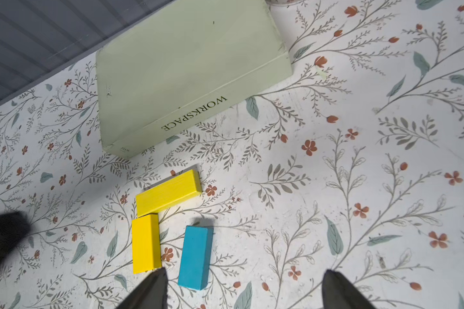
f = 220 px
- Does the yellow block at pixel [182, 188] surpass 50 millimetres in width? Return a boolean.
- false
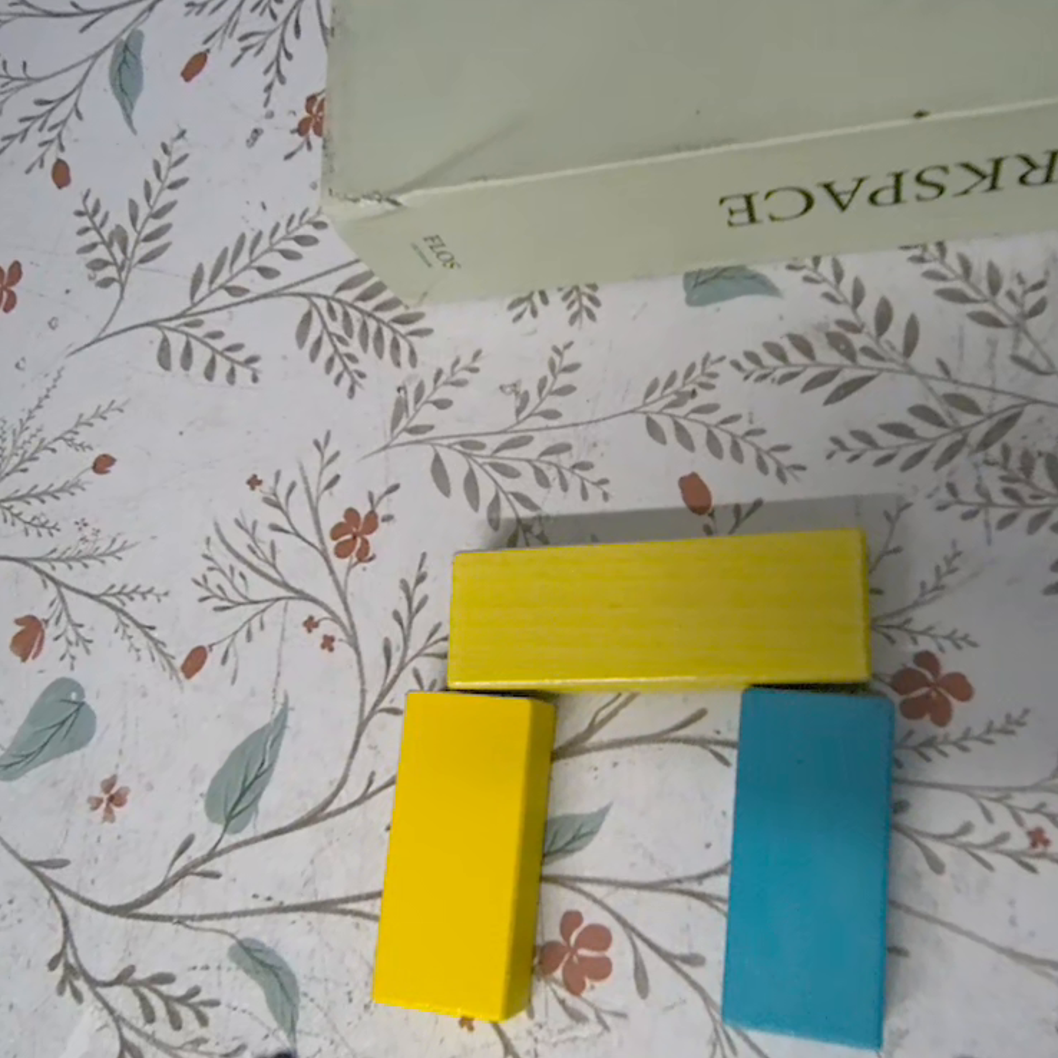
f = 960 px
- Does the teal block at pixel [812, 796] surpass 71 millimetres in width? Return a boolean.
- false
